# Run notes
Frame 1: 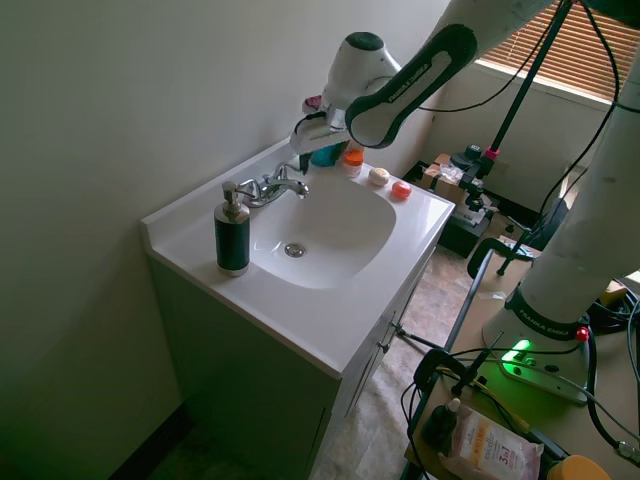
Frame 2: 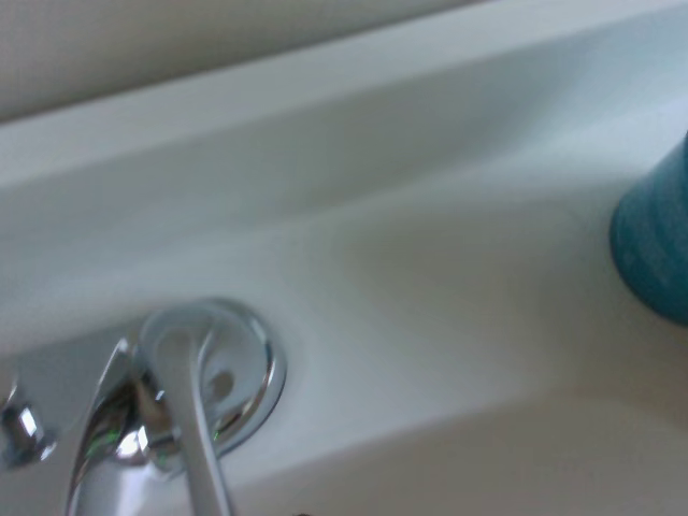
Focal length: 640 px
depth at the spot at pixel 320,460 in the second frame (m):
0.21
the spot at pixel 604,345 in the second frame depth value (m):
0.23
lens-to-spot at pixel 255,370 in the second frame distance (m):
0.22
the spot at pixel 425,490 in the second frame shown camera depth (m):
0.21
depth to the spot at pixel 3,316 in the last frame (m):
0.22
